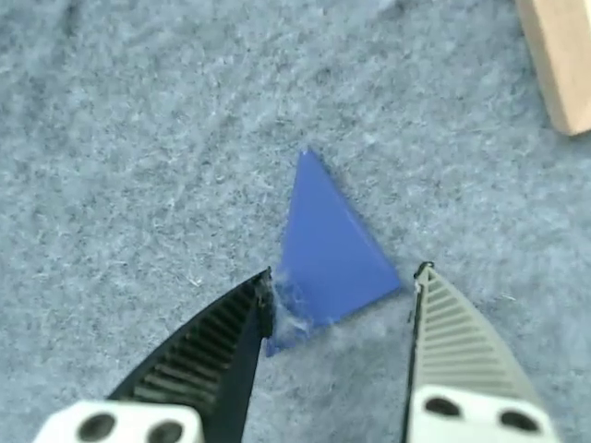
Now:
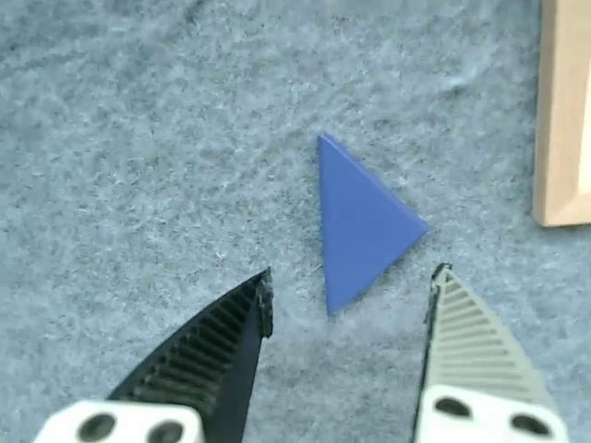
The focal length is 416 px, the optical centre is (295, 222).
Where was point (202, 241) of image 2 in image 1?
[172, 272]
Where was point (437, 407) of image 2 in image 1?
on the gripper
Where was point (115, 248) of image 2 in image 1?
[88, 305]
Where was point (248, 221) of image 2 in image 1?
[214, 236]
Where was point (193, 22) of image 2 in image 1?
[74, 34]
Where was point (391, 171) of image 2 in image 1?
[352, 130]
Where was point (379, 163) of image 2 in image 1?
[334, 126]
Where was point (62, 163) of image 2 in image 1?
[3, 232]
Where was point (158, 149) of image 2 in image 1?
[89, 186]
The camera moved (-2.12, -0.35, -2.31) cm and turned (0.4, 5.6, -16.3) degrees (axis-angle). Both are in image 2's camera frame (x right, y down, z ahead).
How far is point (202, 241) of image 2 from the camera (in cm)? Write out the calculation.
Match in image 1: (172, 272)
Lens distortion: small
Without the rotation = (172, 272) rotated by (-0.4, -5.6, 16.3) degrees = (117, 233)
Disparity in x = 117 - 202 = -85 px
Pixels from centre = 117 - 295 = -178 px
Depth = (focal length * move right - pixels from centre * move ahead) / disparity = (416 * (-2.12) - (-178) * (-2.31)) / (-85) = (-881.92 - 411.18) / (-85) = -1293.1 / (-85) = 15.2 cm
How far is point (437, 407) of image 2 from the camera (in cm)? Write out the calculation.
Match in image 1: it moves with the camera, so can't triangulate
Depth ≈ 7.5 cm
